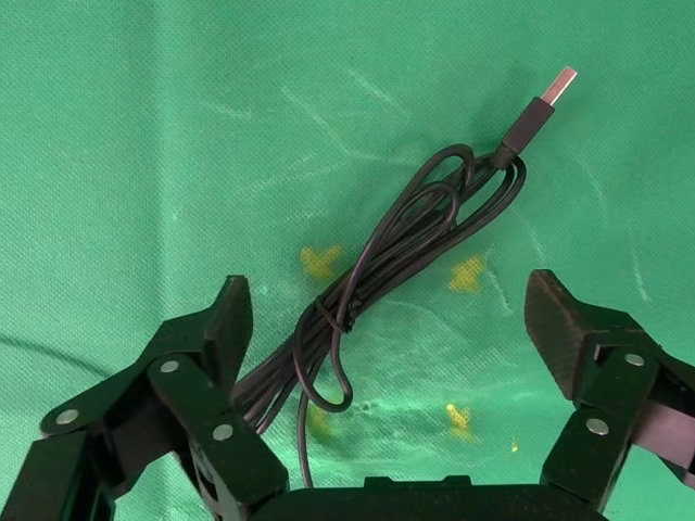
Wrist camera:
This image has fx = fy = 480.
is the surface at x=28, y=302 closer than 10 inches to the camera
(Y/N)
Y
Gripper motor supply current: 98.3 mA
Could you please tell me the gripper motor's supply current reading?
The gripper motor's supply current reads 98.3 mA.
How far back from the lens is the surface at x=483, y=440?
approx. 7.4 inches
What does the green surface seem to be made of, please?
Woven-looking fabric
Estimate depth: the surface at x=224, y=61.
approx. 6.4 inches
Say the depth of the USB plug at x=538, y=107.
approx. 6.1 inches
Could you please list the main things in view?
Bundled cable, green cloth, gripper jaws
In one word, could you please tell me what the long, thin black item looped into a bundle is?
Cable
